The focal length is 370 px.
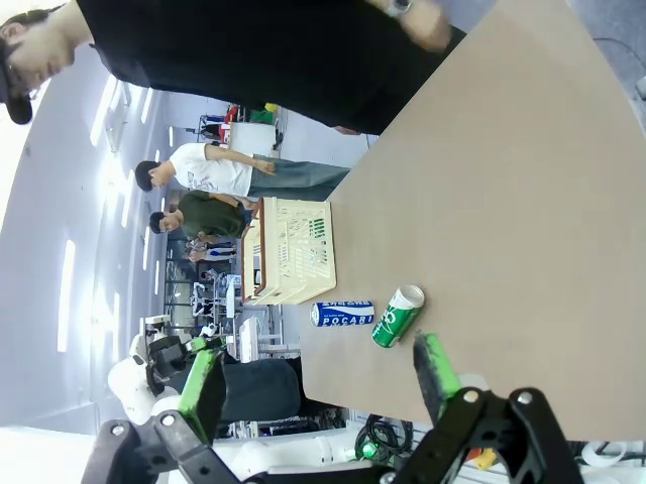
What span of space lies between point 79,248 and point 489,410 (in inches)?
157.02

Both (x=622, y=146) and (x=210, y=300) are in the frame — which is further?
(x=210, y=300)

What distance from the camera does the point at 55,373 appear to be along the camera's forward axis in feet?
8.357

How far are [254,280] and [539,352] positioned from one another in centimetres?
80.5

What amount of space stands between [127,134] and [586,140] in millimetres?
4917

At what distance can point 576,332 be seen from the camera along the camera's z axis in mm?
329

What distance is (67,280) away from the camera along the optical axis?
2.909 m

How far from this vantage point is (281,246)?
94.8 centimetres

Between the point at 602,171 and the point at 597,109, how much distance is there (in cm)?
7.1

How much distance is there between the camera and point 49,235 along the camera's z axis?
8.638ft

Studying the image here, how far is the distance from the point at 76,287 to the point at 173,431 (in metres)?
3.885

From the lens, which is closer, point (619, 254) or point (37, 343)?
point (619, 254)

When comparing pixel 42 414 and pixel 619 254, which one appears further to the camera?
pixel 42 414

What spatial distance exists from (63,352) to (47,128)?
2066 millimetres

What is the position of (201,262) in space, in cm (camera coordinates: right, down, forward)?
(-180.0, 20.0, 518.0)

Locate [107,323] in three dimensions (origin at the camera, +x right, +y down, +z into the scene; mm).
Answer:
(-2528, 867, 3702)

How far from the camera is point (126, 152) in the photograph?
13.572 ft

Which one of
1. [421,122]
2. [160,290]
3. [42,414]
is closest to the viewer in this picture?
[421,122]

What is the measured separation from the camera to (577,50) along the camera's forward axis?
0.307 m

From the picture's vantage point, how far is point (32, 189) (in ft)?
7.688

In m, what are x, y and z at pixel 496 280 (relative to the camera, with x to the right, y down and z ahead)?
(0.232, 0.043, 0.455)

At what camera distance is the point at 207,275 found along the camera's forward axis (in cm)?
518.0

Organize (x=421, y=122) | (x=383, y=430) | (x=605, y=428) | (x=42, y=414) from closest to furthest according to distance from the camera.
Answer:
(x=605, y=428)
(x=421, y=122)
(x=383, y=430)
(x=42, y=414)
